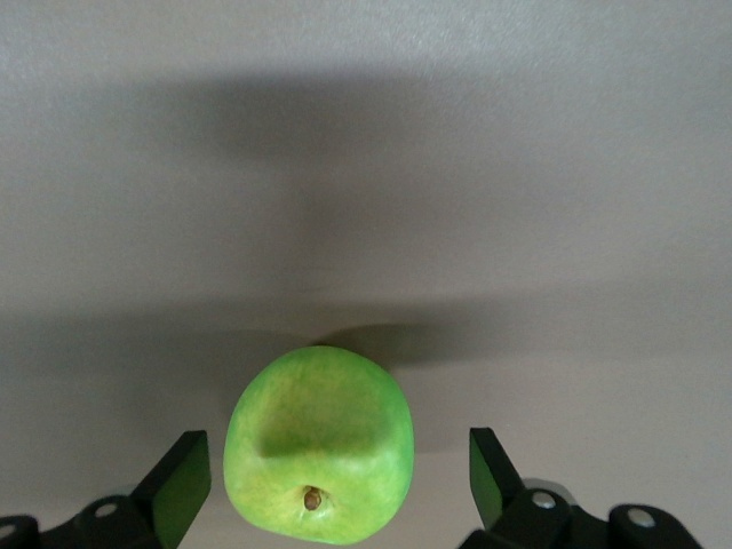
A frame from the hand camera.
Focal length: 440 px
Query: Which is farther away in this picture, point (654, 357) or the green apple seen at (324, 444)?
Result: point (654, 357)
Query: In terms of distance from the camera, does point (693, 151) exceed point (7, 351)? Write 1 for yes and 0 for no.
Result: 0
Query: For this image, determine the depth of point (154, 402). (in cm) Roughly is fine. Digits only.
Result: 24
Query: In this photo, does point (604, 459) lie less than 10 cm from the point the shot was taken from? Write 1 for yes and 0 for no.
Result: 0
